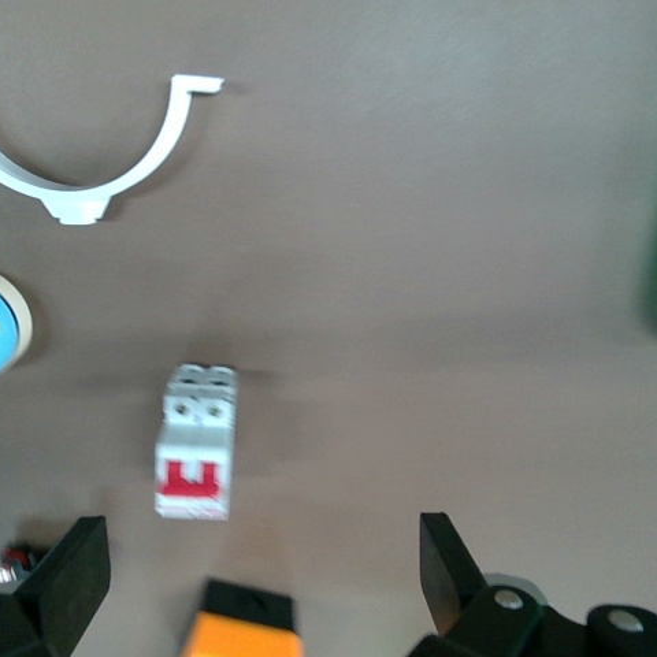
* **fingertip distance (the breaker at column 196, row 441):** 12.1 cm
